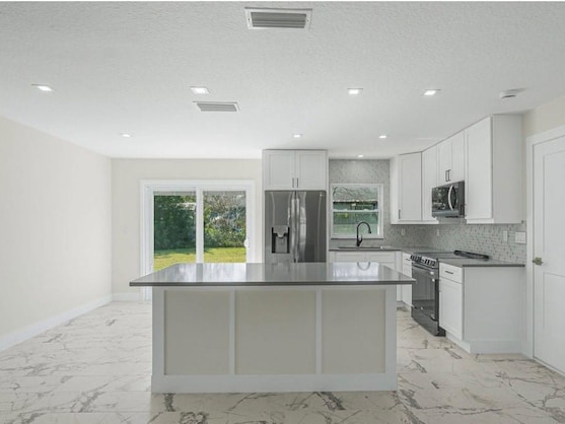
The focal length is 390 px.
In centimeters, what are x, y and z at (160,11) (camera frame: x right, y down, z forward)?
(-61, -100, 196)

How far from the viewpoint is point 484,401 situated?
279 cm

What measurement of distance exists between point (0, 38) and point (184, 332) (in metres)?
2.26

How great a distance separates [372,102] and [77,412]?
3.33 meters

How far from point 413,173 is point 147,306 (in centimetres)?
461

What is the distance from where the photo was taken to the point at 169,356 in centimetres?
307

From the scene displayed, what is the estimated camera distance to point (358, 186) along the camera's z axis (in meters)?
6.56

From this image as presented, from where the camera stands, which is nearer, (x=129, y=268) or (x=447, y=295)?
(x=447, y=295)

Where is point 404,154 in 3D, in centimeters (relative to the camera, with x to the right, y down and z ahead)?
(190, -89, 592)

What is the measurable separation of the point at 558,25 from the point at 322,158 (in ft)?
12.3

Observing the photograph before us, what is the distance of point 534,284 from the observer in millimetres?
3566

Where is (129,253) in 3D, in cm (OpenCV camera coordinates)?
(-257, 69, 659)

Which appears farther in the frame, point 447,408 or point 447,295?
point 447,295

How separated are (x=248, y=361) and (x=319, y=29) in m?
2.43

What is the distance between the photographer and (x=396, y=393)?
9.74ft

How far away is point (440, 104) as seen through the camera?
344 cm

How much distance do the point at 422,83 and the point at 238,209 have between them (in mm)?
4270

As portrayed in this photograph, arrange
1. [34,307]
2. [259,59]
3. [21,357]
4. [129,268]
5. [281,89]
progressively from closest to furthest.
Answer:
[259,59] < [281,89] < [21,357] < [34,307] < [129,268]

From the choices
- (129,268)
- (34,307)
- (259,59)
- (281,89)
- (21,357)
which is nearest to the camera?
(259,59)

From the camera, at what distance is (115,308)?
19.7 ft

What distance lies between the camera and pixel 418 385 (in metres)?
3.08

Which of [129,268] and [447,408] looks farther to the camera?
[129,268]

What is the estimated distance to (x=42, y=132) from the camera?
4757 millimetres
